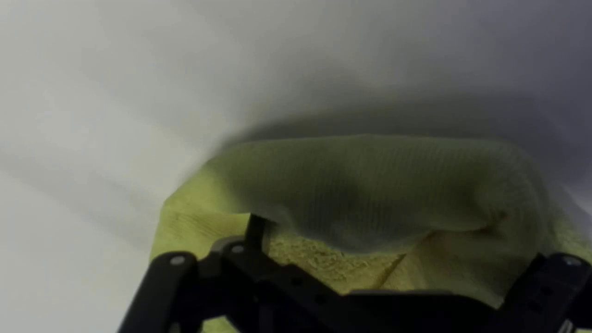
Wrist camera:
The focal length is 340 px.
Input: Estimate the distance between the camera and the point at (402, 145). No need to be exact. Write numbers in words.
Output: thirteen centimetres
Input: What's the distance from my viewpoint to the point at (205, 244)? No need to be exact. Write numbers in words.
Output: sixteen centimetres
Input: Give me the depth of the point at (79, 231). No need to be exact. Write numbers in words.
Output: nineteen centimetres
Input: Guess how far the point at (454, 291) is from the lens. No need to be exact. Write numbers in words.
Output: fourteen centimetres
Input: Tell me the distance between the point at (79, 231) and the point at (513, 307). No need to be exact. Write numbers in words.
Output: twenty centimetres
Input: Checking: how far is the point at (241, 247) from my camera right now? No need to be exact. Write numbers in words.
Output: twelve centimetres
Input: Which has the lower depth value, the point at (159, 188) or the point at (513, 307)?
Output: the point at (513, 307)
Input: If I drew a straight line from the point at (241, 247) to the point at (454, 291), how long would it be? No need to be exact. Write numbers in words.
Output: nine centimetres
